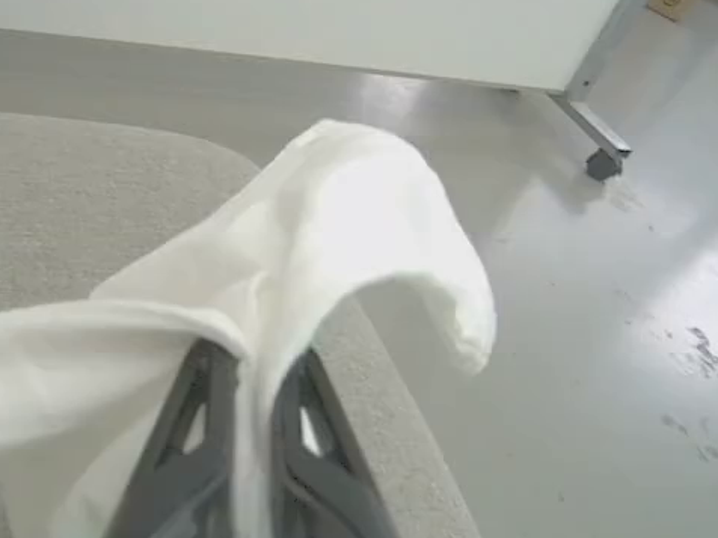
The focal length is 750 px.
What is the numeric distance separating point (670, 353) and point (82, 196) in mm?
979

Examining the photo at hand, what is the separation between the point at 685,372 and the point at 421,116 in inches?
23.67

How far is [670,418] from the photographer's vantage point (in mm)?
1036

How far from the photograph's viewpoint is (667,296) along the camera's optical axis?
4.090 ft

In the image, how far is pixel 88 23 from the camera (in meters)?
1.00

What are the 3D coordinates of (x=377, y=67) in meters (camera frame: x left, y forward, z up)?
(-0.028, 1.260, 0.334)

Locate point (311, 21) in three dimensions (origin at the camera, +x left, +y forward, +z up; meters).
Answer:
(0.074, 1.147, 0.378)

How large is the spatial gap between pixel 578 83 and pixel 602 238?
32.1 cm

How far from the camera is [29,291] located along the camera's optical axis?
11.83 inches

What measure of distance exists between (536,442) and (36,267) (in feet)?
2.39

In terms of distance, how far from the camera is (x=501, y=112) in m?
1.52

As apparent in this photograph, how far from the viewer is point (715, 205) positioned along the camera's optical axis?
154.4 cm

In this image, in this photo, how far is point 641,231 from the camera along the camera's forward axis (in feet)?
4.50

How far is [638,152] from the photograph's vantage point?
5.267 ft

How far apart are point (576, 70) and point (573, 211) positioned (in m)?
0.28

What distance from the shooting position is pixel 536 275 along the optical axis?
45.76 inches

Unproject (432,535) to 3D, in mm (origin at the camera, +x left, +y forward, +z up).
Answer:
(-30, 313, -110)
